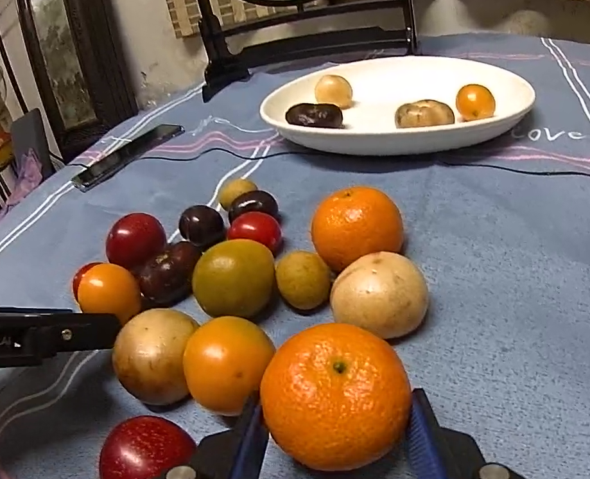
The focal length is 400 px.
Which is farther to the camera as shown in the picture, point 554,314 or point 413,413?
point 554,314

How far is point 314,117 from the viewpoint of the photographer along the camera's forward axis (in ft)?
1.065

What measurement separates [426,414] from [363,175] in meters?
0.205

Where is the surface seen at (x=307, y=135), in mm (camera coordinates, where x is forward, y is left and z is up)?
(285, -8, 77)

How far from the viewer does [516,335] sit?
139 mm

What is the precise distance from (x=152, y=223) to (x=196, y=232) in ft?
0.099

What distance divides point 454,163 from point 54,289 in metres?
0.317

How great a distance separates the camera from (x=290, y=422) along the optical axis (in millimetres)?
97

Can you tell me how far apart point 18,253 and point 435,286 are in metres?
0.420

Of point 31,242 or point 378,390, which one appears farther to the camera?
point 31,242

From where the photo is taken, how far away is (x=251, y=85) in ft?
1.973

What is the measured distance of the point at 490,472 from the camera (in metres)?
0.065

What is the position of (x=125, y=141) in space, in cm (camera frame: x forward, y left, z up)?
(54.4, 25.4, 15.3)

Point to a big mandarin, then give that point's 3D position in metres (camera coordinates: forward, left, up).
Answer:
(336, 395), at (0.095, -0.010, -0.040)

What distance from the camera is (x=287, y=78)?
1.899 ft

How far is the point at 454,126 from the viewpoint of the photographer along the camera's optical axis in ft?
0.790

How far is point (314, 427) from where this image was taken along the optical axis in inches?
3.67

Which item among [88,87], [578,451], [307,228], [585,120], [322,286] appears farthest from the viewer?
[88,87]
